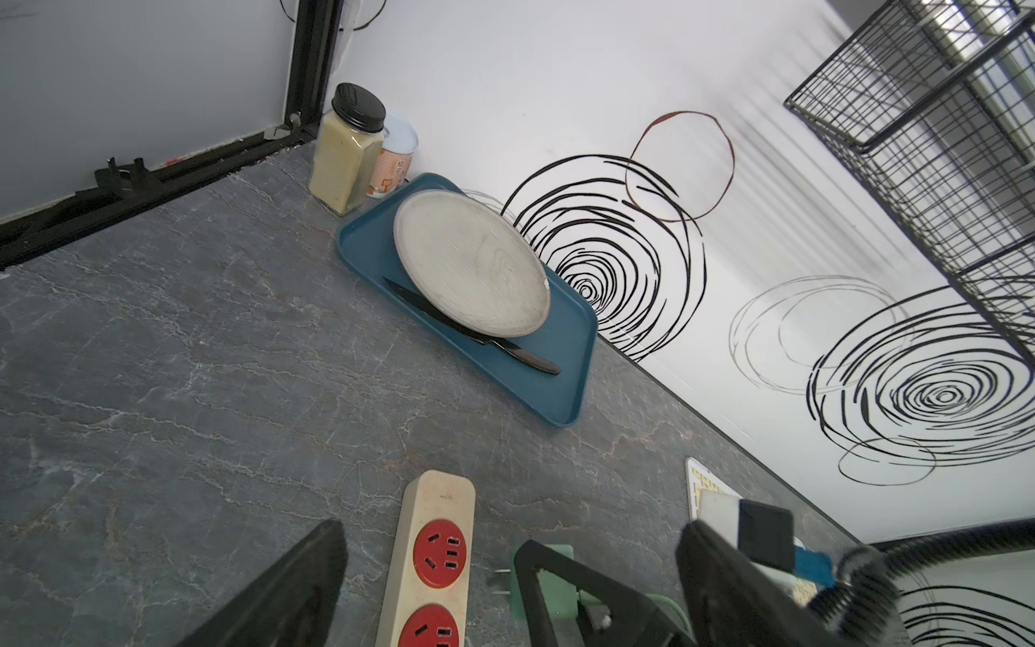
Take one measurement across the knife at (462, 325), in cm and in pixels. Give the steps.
Actual size ≈ 20.4 cm
Edge pixels: (388, 287), (556, 374)
Size in pixels = √((556 − 388)² + (374 − 287)²) = 189 px
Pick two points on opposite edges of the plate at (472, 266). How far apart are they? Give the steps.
Actual size ≈ 19.9 cm
Edge pixels: (406, 199), (536, 329)
Size in pixels = √((536 − 406)² + (329 − 199)²) = 184 px
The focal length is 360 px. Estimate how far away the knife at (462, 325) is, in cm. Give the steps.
Distance from the camera = focal length × actual size / size in pixels = 360 × 20.4 / 189 = 38.9 cm
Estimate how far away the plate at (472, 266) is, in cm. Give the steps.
Distance from the camera = focal length × actual size / size in pixels = 360 × 19.9 / 184 = 38.9 cm
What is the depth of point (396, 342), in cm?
33.4
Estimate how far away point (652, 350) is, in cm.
57.6
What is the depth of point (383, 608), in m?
0.225
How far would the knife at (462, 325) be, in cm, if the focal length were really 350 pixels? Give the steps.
Distance from the camera = focal length × actual size / size in pixels = 350 × 20.4 / 189 = 37.8 cm
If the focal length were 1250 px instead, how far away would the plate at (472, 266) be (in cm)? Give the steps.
Distance from the camera = focal length × actual size / size in pixels = 1250 × 19.9 / 184 = 135.2 cm
